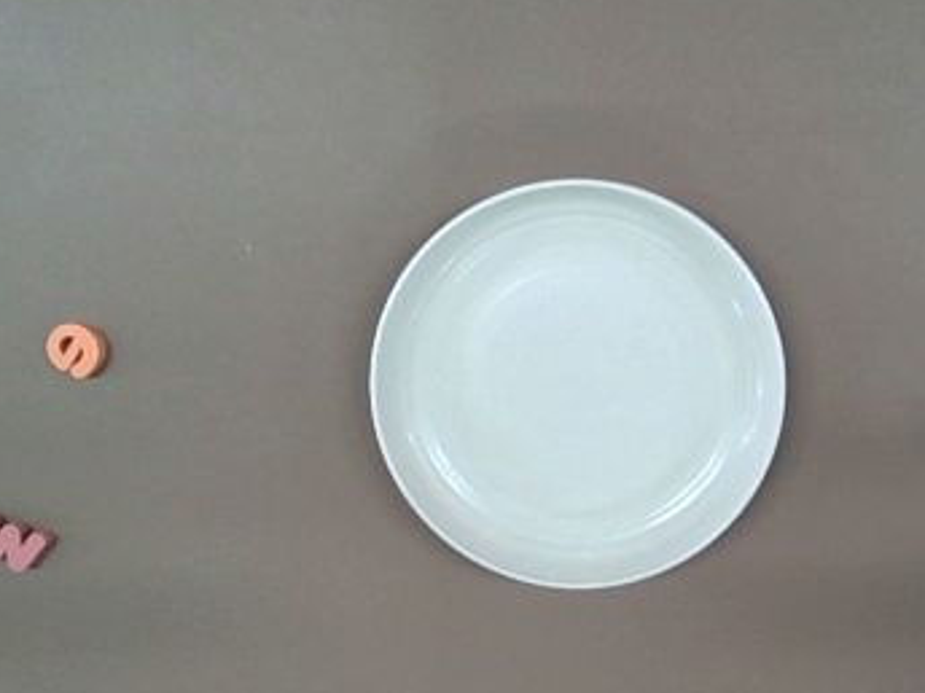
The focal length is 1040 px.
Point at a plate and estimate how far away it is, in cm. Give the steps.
Position in the image: (576, 361)
Endpoints: (372, 384), (783, 384)
Span in pixels = 783 - 372 = 411 px
Physical span ≈ 19.8 cm
Distance = focal length × physical span / span in pixels = 1040 × 19.8 / 411 = 50.1 cm
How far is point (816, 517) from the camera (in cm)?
53.5
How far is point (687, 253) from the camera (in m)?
0.494
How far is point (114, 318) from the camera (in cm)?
51.3
